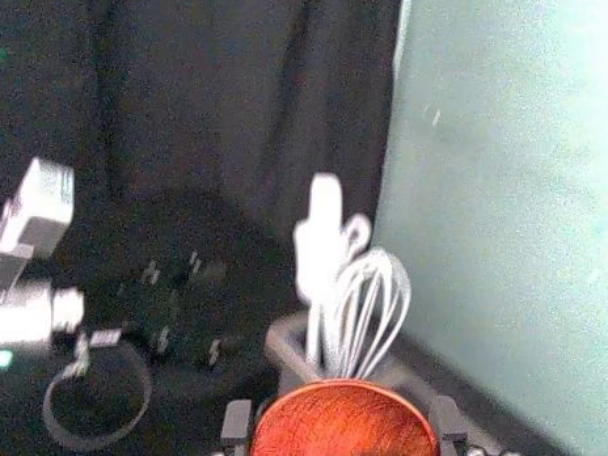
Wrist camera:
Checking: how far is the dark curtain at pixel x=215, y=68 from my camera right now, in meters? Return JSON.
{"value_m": 0.811}
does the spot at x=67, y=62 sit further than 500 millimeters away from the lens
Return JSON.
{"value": true}
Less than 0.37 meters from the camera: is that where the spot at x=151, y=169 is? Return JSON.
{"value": false}
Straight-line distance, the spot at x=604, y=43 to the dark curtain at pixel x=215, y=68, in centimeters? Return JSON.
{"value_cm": 54.7}
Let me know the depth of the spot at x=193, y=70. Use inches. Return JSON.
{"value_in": 31.4}
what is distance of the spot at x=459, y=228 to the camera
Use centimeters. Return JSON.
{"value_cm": 88.7}
